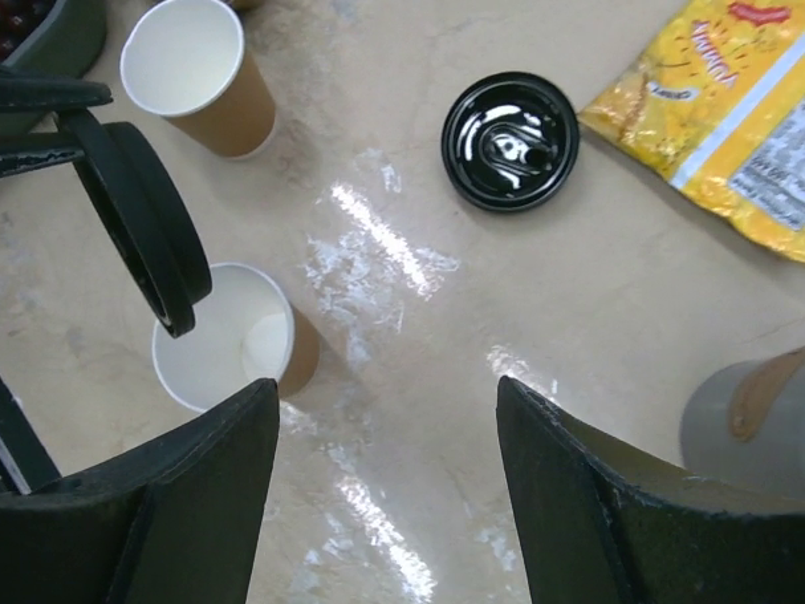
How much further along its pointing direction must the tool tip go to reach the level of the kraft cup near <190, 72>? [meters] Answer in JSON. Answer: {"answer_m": 0.266}
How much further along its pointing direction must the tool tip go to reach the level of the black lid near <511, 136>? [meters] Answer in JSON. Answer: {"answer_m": 0.242}
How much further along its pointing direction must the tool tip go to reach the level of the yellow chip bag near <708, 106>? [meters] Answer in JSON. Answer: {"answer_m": 0.239}
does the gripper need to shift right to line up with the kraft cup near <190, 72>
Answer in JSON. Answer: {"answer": false}
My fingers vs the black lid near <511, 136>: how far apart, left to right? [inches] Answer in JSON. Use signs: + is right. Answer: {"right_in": 3.2}
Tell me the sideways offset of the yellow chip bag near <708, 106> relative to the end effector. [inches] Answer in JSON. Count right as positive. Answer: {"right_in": 8.1}
